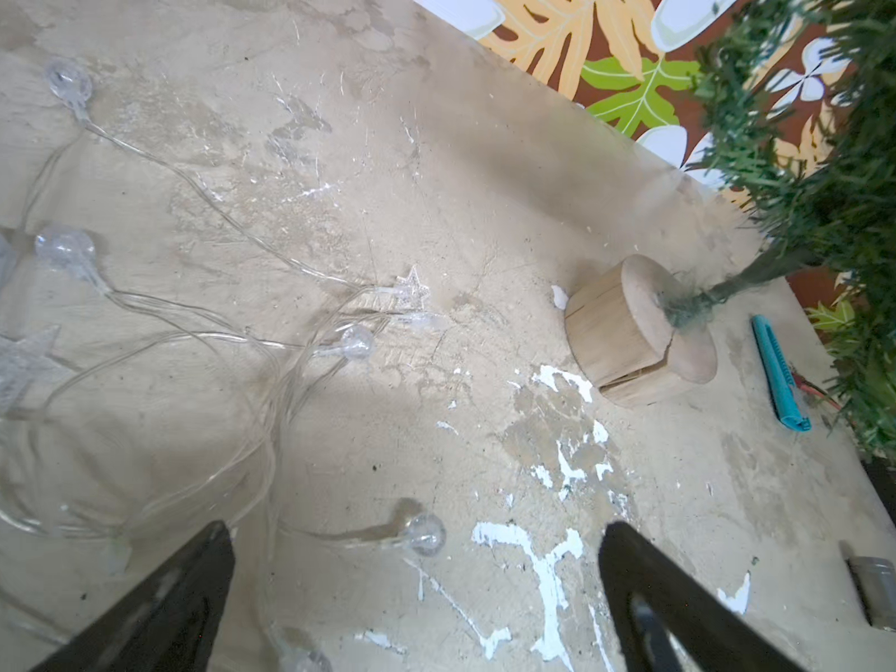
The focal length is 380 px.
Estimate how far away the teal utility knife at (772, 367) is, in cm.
41.1
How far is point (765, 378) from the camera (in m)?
0.409
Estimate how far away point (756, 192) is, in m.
0.179
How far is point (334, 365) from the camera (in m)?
0.184
